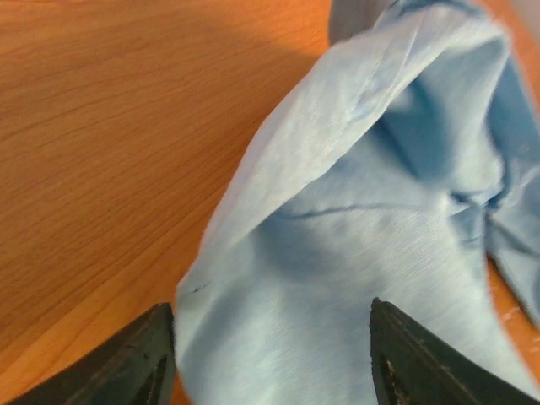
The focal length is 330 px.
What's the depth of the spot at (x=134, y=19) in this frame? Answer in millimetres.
Approx. 182 millimetres.

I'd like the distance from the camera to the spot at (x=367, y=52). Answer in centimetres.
Approx. 8.4 centimetres.

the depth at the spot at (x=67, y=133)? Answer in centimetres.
Approx. 14.8 centimetres.

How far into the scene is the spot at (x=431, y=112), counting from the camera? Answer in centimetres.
Approx. 12.9 centimetres.

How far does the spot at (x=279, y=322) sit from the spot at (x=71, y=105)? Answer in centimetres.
Approx. 13.5 centimetres.

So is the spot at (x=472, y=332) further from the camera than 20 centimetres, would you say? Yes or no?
No.

